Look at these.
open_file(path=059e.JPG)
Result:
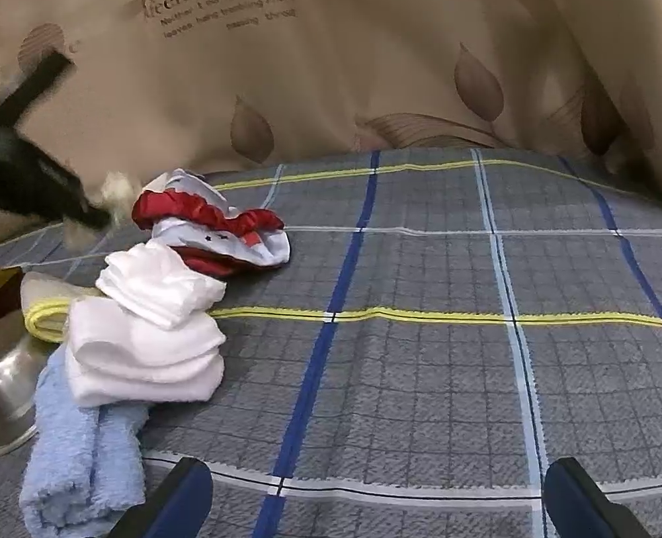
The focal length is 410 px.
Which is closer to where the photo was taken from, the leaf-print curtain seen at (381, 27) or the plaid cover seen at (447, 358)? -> I'd say the plaid cover.
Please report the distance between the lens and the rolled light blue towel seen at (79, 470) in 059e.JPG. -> Roughly 4.8 in from the viewpoint.
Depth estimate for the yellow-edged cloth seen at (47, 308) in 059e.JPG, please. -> Roughly 8.1 in.
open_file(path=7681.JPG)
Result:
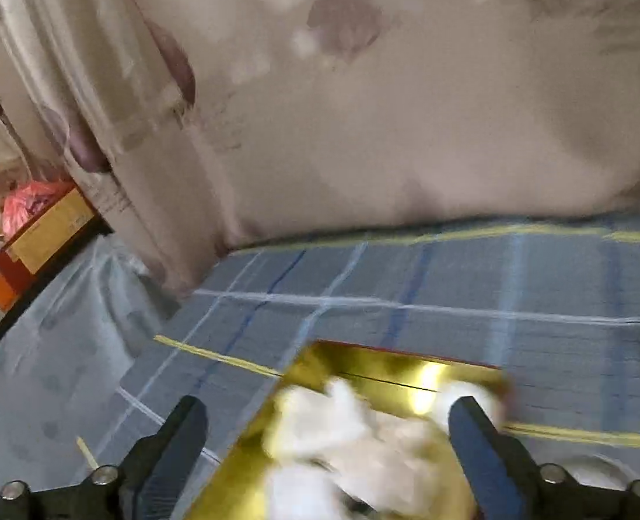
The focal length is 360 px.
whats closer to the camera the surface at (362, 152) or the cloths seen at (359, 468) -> The nearer one is the cloths seen at (359, 468).
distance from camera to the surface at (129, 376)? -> The depth is 19.1 in.
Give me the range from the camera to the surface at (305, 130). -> Around 15.8 in.
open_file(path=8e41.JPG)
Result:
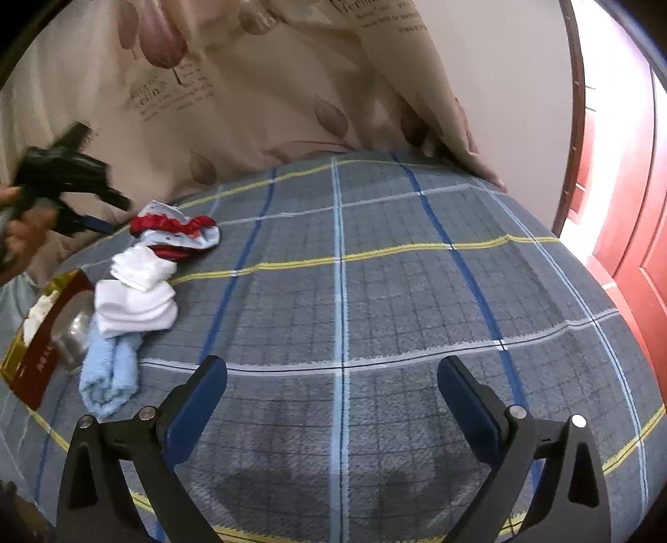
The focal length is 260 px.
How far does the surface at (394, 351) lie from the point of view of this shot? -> I'd estimate 5.9 in.
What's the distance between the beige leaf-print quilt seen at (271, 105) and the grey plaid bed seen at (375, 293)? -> 14.8 in or so.
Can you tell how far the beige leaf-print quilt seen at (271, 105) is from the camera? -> 13.9 in.
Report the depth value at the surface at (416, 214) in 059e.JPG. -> It's roughly 13.2 in from the lens.
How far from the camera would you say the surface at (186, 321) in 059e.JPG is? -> 7.5 in from the camera.
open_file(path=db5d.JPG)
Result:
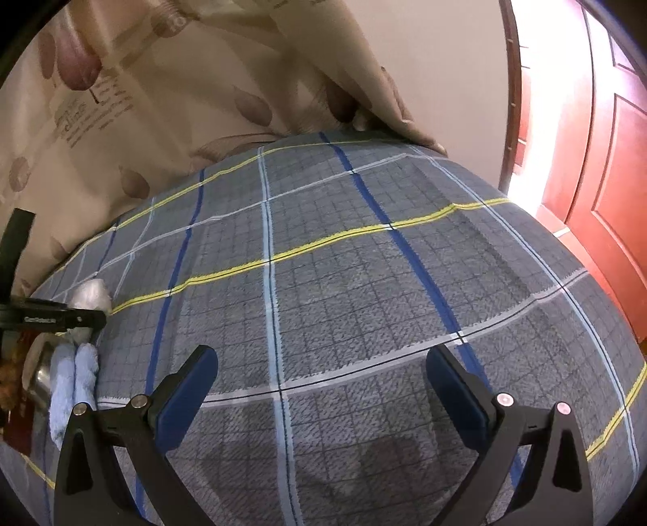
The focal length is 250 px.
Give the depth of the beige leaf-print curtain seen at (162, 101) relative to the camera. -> 10.4 in.
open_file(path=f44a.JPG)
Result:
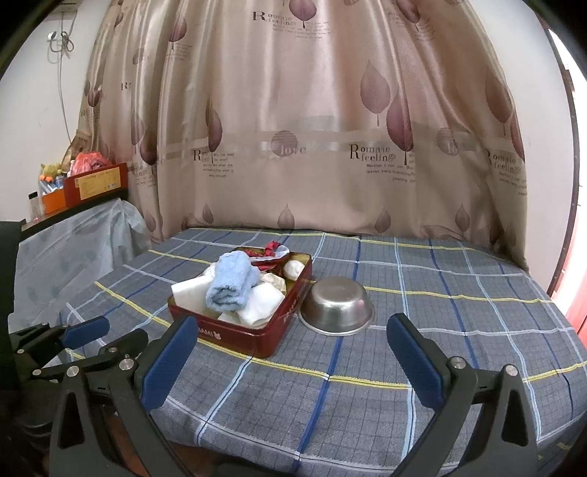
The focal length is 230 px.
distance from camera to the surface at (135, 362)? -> It's roughly 2.4 in from the lens.
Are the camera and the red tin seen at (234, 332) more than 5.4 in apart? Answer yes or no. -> yes
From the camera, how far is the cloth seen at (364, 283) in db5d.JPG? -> The depth is 6.4 in.
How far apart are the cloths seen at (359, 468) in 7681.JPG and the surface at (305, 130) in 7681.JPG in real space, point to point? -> I get 13.8 in.
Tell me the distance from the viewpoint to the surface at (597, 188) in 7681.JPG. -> The depth is 11.2 in.
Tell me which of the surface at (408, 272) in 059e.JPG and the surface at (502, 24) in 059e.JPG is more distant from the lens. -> The surface at (502, 24) in 059e.JPG, I'd say.
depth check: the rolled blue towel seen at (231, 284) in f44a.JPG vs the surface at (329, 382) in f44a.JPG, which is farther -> The rolled blue towel seen at (231, 284) in f44a.JPG is further.
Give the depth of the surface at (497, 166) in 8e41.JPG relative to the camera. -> Close to 18.0 in.
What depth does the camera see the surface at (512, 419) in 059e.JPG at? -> Depth: 6.0 in.
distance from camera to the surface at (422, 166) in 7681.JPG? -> Somewhere near 14.8 in.
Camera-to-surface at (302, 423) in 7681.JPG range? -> Roughly 9.2 in.
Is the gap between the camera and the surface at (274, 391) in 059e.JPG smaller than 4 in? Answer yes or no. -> no
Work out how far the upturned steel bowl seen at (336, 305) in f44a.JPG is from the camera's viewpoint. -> Roughly 12.5 in from the viewpoint.
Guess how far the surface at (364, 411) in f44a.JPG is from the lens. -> Roughly 7.3 in from the viewpoint.
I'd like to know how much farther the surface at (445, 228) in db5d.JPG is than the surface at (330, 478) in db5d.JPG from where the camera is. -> My estimate is 3.9 in.
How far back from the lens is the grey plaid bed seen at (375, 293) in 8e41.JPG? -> I'd estimate 7.5 in.
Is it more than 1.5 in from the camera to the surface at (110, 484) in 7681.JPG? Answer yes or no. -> yes
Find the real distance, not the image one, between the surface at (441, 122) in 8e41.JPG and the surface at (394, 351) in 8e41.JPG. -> ~11.9 in
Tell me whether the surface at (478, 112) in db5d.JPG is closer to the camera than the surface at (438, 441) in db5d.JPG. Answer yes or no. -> no
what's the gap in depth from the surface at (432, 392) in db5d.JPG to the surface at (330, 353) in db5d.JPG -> Around 1.2 in, I think.
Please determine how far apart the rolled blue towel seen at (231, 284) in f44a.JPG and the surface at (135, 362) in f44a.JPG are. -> Somewhere around 8.9 in.
